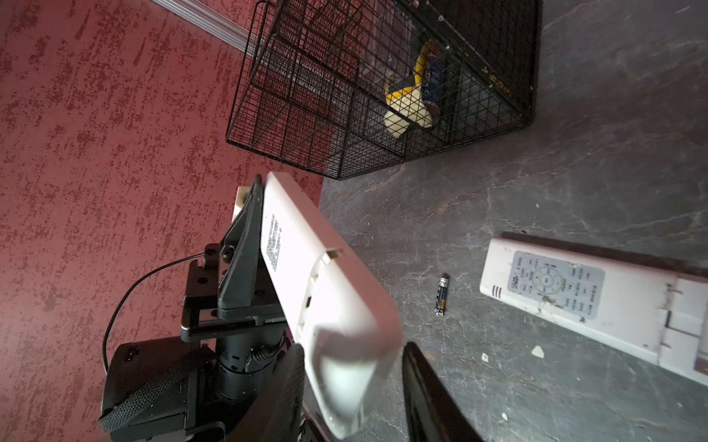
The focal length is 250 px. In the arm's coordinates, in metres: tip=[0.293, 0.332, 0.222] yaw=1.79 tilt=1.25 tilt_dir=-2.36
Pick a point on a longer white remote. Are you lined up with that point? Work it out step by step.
Longer white remote: pixel (638, 307)
Going straight down, the gripper lands at: (346, 356)
Error right in the image ≈ 0.048 m
Error up in the image ≈ 0.024 m
Image right, in the arm's axes = (cos(yaw), sin(yaw)) = (cos(1.79), sin(1.79)) = (-0.217, 0.976)
Image up, in the arm's axes = (-sin(yaw), cos(yaw)) = (-0.976, -0.217)
Move = error right * image right + error up * image up = 0.048 * (-0.217, 0.976) + 0.024 * (-0.976, -0.217) = (-0.034, 0.042) m
Goal = tip + move = (0.293, 0.332) + (-0.034, 0.042) = (0.259, 0.374) m
Distance to move = sqrt((-0.034)^2 + 0.042^2) = 0.054 m
Lined up (within 0.02 m)? 0.054 >= 0.02, so no
